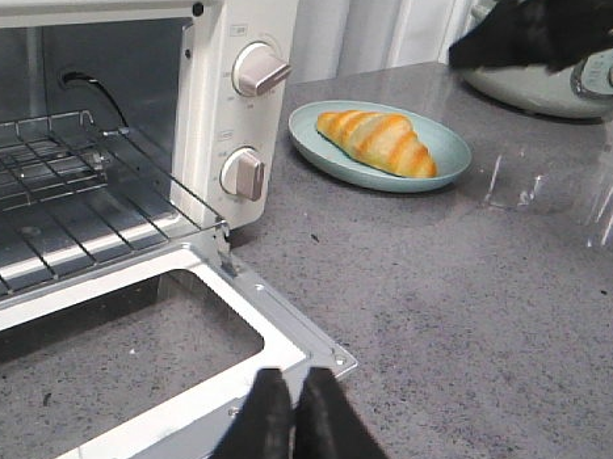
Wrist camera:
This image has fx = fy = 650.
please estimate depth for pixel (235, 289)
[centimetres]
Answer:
41.5 centimetres
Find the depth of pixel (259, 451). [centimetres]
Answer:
8.2 centimetres
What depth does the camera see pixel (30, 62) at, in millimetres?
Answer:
450 millimetres
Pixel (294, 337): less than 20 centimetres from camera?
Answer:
No
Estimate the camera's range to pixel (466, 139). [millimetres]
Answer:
782 millimetres
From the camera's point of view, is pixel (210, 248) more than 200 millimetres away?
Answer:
Yes
